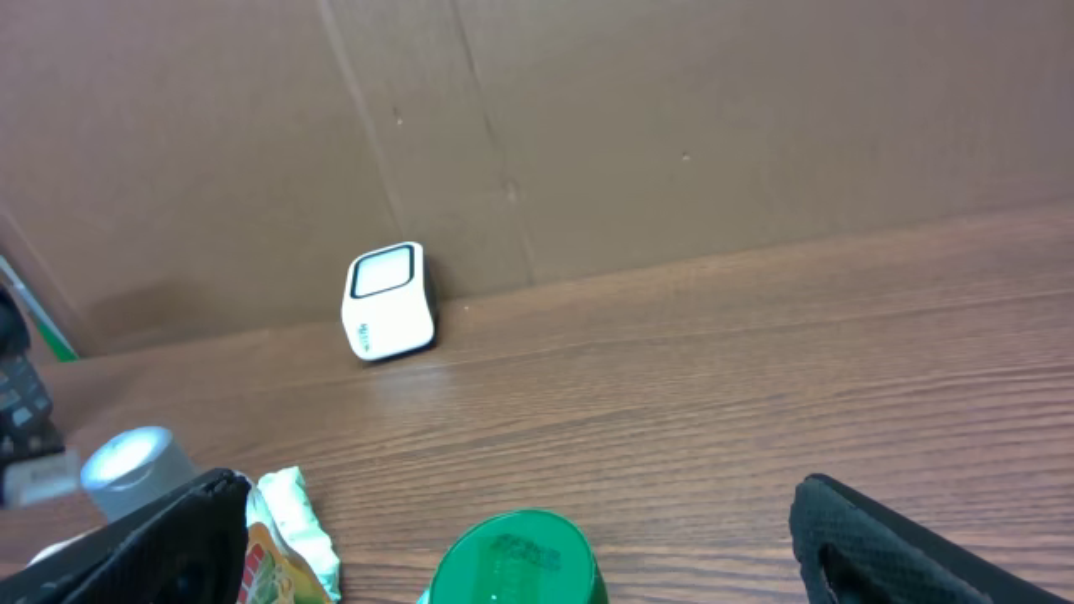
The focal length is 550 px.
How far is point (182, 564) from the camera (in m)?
0.074
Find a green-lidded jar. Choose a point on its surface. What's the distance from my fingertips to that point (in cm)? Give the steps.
Where the fingertips would meet: at (531, 499), depth ≈ 9.5 cm
Green-lidded jar: at (521, 561), depth ≈ 20.9 cm
Forward = object depth − fingertip depth = 20.9 − 9.5 = 11.4 cm
Right of the fingertips ≈ -0.4 cm
Down from the fingertips ≈ 6.6 cm
Total distance = √(forward² + right² + down²) = √(11.4² + (-0.4)² + 6.6²) = 13.2 cm
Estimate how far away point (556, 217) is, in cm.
62.0
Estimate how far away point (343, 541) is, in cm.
35.9
